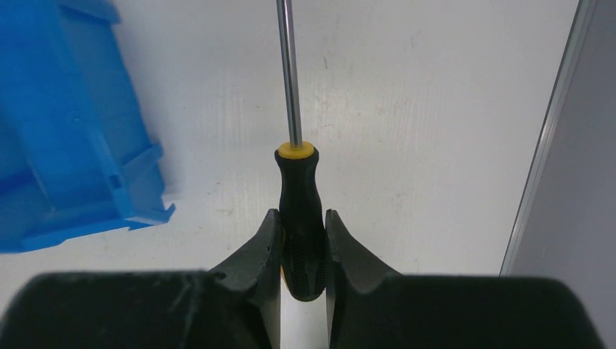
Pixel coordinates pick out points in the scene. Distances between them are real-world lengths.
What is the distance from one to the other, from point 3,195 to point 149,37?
0.685 ft

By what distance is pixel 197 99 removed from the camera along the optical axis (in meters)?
0.339

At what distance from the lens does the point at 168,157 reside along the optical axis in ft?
1.163

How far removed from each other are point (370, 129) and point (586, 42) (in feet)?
0.930

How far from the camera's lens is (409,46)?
1.151ft

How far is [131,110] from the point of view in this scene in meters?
0.311

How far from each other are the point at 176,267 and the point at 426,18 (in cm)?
42.0

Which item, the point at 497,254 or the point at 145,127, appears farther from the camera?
the point at 497,254

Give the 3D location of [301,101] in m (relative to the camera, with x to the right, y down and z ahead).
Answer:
(-0.008, -0.086, 0.355)

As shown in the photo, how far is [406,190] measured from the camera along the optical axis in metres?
0.409

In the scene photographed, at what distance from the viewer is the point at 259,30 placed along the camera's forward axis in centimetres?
32.5

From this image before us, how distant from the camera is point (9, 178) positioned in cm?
31.3

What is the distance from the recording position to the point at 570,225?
421 millimetres

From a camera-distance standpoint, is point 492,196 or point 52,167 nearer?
point 52,167

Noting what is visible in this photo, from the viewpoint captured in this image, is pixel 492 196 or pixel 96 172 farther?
pixel 492 196

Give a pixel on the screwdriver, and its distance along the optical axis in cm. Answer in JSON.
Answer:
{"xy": [299, 211], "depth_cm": 13.0}

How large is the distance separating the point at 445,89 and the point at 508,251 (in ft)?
0.883

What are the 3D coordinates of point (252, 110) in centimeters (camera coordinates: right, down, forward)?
(-6.3, -7.5, 35.0)
